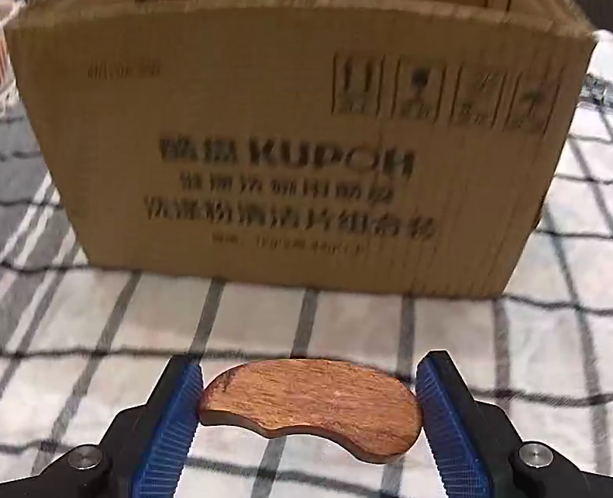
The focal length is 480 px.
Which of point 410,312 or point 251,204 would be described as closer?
point 251,204

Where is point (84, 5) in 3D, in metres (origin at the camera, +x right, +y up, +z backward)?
(-0.117, 0.127, -0.207)

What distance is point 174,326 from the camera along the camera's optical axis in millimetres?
236

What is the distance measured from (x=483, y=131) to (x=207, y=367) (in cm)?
16.1

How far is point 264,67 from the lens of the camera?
6.13 inches

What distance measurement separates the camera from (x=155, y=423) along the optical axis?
86 mm

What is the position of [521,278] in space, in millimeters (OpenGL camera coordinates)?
(122, -17, -251)

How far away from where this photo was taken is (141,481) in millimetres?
71

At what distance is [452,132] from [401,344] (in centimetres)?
10.9

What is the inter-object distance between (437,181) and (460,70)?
0.05 meters

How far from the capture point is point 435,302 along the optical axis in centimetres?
24.2

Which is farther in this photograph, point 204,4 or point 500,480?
point 204,4

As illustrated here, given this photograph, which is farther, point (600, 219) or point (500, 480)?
point (600, 219)

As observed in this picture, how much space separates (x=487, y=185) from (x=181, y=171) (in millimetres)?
127

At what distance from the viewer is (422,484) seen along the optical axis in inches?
7.09

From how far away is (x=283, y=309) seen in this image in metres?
0.24

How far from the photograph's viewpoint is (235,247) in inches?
9.03
